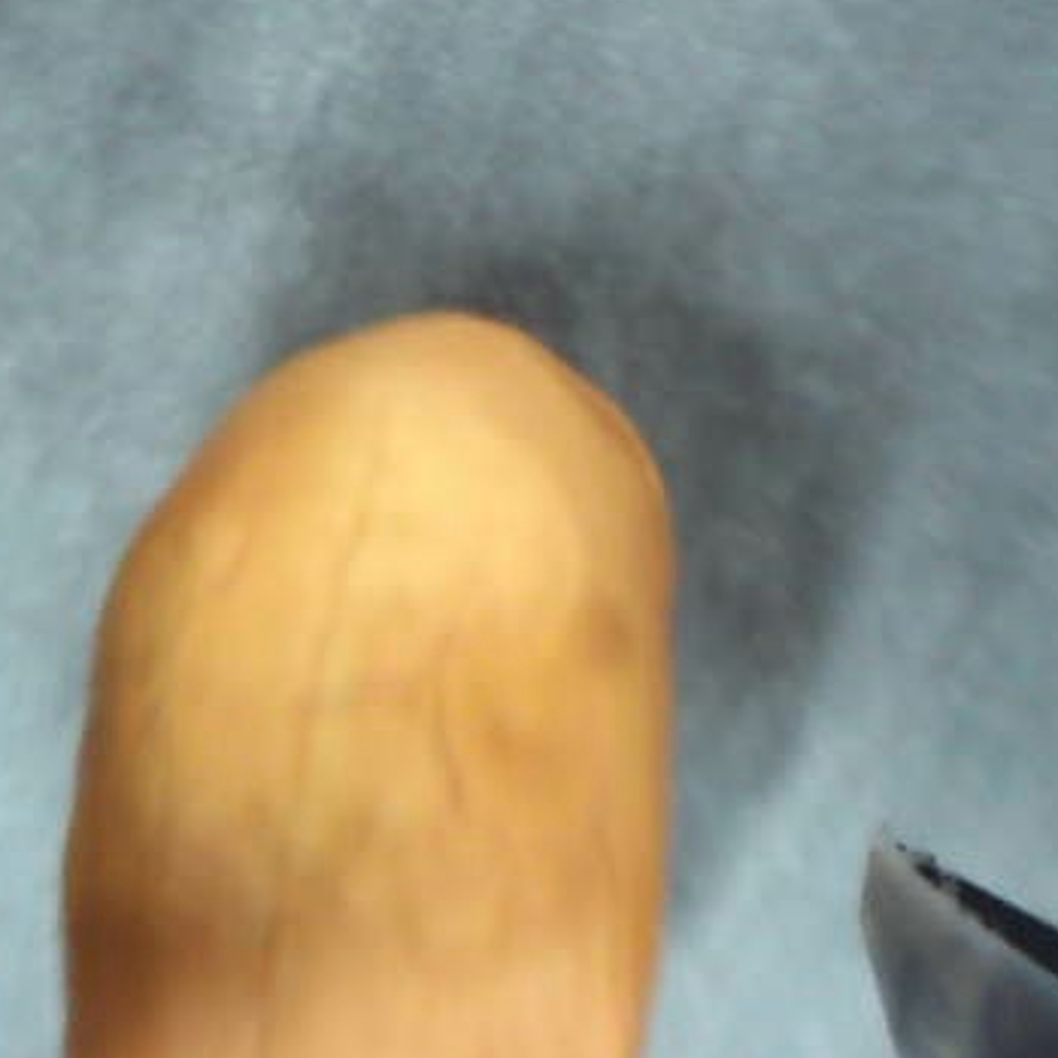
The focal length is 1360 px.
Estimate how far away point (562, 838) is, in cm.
10.8
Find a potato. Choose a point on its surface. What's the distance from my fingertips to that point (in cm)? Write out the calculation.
Where the fingertips would meet: pixel (420, 868), depth: about 13.4 cm
Potato: pixel (368, 850), depth: about 10.6 cm
Forward = object depth - fingertip depth = 10.6 - 13.4 = -2.8 cm
Right of the fingertips: about -0.4 cm
Down from the fingertips: about -0.7 cm
Distance = sqrt(forward^2 + right^2 + down^2) = sqrt((-2.8)^2 + (-0.4)^2 + (-0.7)^2) = 2.9 cm
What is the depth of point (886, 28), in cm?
14.8
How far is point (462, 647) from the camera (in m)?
0.11
